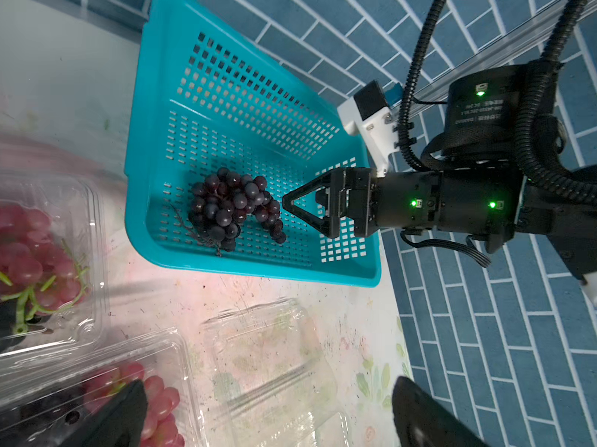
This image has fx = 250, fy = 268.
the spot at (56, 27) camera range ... 10 in
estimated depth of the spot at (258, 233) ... 15 in
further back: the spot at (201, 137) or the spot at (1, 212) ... The spot at (201, 137)
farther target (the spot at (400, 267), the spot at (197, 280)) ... The spot at (400, 267)
